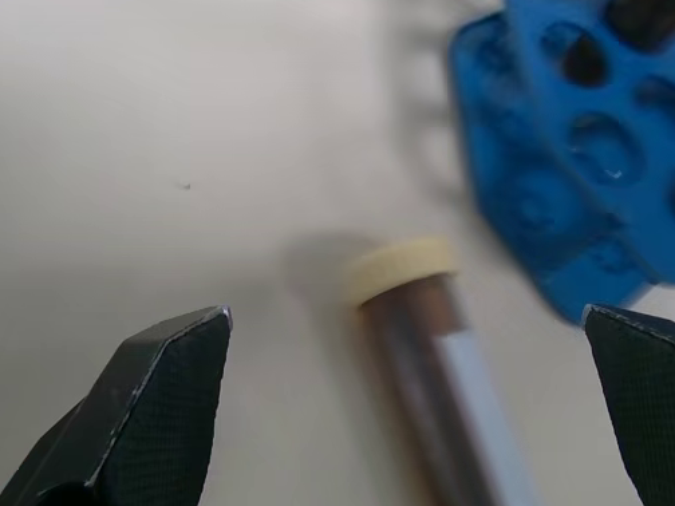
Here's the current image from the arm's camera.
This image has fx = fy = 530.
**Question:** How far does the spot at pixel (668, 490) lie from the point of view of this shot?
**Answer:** Around 7.1cm.

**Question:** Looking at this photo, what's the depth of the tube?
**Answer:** Around 14.7cm.

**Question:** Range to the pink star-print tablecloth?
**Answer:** I can't tell, because I don't see any pink star-print tablecloth.

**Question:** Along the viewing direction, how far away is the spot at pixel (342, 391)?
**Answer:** Around 16.0cm.

